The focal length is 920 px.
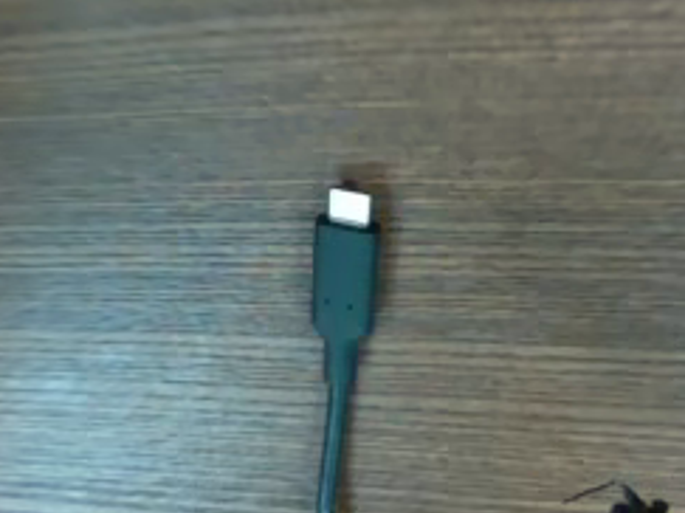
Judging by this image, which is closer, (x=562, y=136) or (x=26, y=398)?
(x=562, y=136)

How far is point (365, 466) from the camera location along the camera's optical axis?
0.643 ft

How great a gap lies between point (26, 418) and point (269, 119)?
0.308 ft

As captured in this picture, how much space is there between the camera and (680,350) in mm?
174

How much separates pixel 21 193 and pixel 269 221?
0.172ft

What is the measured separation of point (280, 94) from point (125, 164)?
0.115ft

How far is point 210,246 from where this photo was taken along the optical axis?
0.18 m

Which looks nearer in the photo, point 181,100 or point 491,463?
point 181,100

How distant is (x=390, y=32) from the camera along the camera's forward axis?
6.23 inches

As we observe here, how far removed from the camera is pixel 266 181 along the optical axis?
0.17 meters

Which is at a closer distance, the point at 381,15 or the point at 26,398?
the point at 381,15

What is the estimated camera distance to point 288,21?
16.0 centimetres

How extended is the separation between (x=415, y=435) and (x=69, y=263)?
80 mm

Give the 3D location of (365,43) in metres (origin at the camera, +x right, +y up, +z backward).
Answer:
(0.004, 0.037, -0.160)

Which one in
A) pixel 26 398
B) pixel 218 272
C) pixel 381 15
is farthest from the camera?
pixel 26 398

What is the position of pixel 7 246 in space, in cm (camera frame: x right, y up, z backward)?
(-7.1, 0.2, -18.8)

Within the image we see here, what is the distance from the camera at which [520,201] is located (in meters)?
0.17

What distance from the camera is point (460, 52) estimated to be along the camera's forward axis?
158 mm

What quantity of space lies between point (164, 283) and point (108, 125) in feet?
0.11

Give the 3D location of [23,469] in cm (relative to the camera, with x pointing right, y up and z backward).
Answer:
(-7.5, -5.0, -21.2)

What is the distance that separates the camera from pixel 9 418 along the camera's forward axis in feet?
0.68

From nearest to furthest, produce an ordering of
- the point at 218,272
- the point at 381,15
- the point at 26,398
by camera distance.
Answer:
the point at 381,15, the point at 218,272, the point at 26,398

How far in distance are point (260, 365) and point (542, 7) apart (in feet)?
0.29
